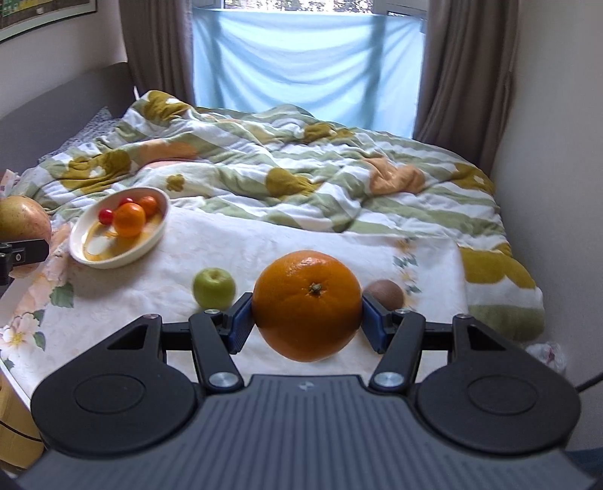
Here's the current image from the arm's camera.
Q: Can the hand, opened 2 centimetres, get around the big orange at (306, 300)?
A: no
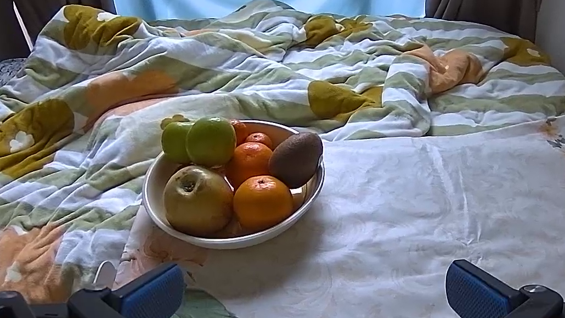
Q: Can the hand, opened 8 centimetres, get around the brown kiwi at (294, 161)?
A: yes
